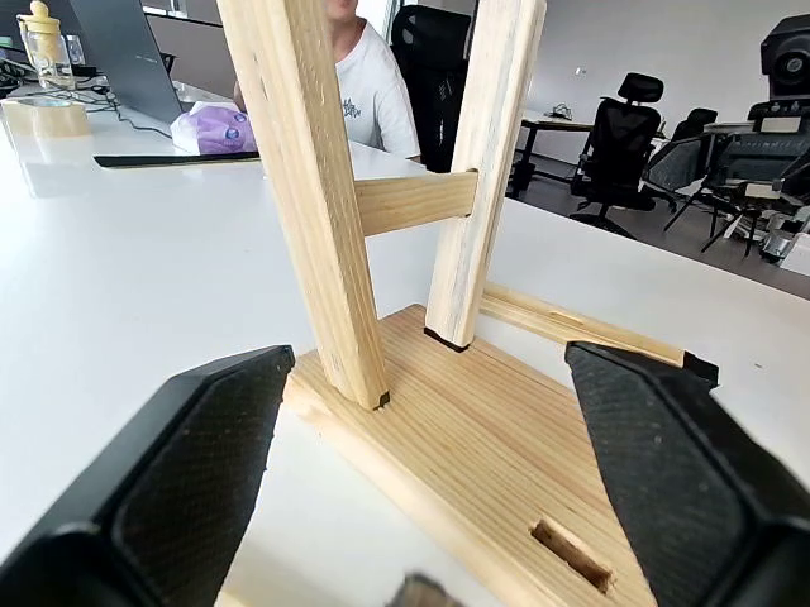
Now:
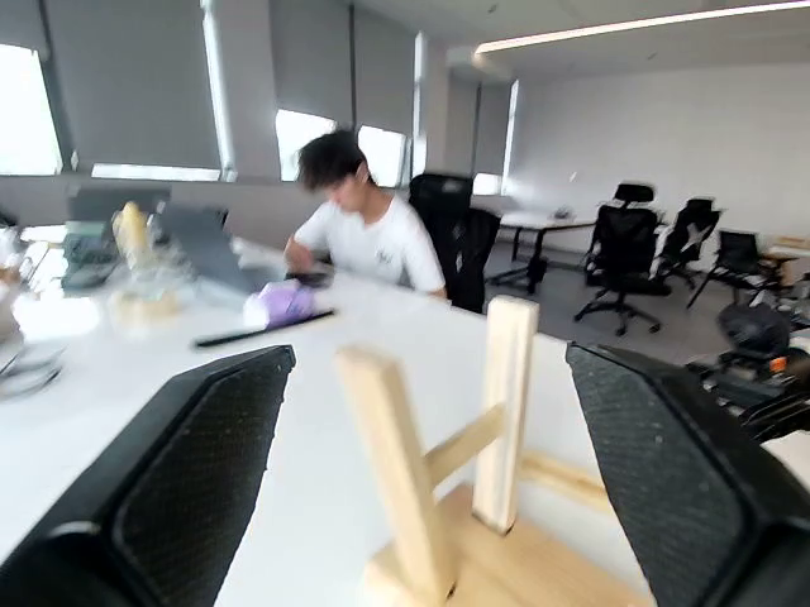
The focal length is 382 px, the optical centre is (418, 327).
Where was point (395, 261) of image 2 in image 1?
[366, 113]
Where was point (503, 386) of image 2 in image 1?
[480, 141]
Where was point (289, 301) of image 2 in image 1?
[227, 125]
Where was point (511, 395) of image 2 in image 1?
[491, 153]
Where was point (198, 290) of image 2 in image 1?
[119, 118]
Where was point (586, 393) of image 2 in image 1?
on the gripper
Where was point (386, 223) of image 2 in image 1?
[357, 57]
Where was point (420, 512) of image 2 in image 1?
[340, 246]
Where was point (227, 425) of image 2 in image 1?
on the gripper
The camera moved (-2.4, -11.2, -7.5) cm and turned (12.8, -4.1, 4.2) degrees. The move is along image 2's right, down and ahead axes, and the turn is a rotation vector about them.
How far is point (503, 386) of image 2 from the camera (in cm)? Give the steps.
In image 1: (480, 141)
Lens distortion: small
Corrected for the turn = (480, 141) rotated by (-12.8, 4.1, -4.2) degrees = (493, 231)
Disparity in y = 231 - 386 = -155 px
Pixels from centre = 231 - 327 = -96 px
Depth = (focal length · move down - pixels from centre · move ahead) / disparity = (382 · (-11.2) - (-96) · (-7.5)) / (-155) = (-4278.4 - 720) / (-155) = -4998.4 / (-155) = 32.2 cm
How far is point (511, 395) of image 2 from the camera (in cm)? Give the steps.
In image 1: (491, 153)
Lens distortion: small
Corrected for the turn = (491, 153) rotated by (-12.8, 4.1, -4.2) degrees = (504, 241)
Disparity in y = 241 - 395 = -154 px
Pixels from centre = 241 - 327 = -86 px
Depth = (focal length · move down - pixels from centre · move ahead) / disparity = (382 · (-11.2) - (-86) · (-7.5)) / (-154) = (-4278.4 - 645) / (-154) = -4923.4 / (-154) = 32.0 cm
